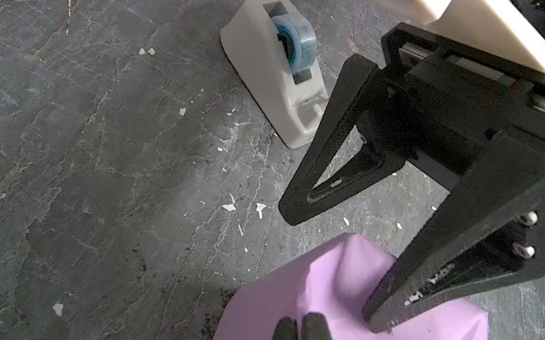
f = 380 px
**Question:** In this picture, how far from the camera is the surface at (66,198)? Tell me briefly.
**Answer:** Roughly 9.3 inches.

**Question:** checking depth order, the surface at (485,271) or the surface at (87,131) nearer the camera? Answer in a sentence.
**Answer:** The surface at (485,271) is in front.

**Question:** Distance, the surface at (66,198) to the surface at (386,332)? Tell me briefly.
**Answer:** ~7.5 inches

